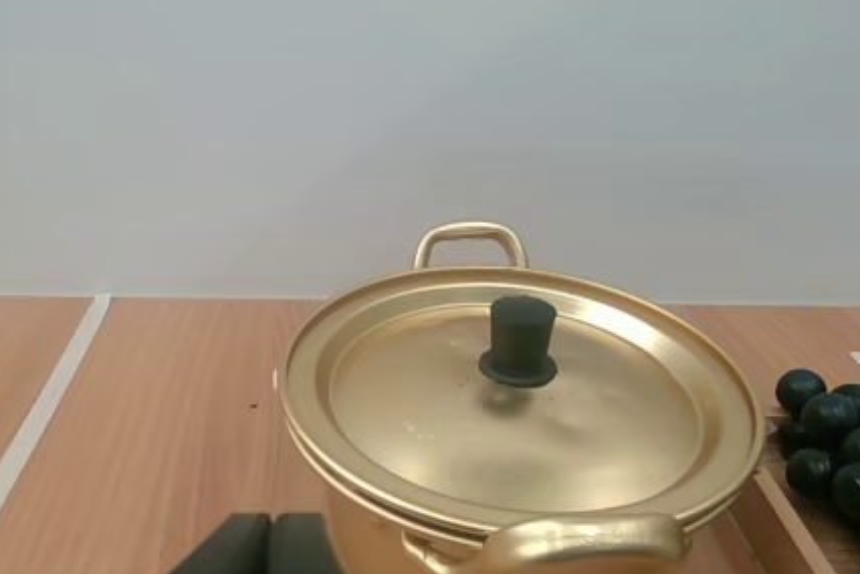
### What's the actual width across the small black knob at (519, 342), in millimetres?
About 21 millimeters.

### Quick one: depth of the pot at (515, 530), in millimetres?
202 millimeters.

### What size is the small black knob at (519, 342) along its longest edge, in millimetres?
Around 33 millimeters long.

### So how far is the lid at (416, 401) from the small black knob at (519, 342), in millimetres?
Around 41 millimeters, point to point.

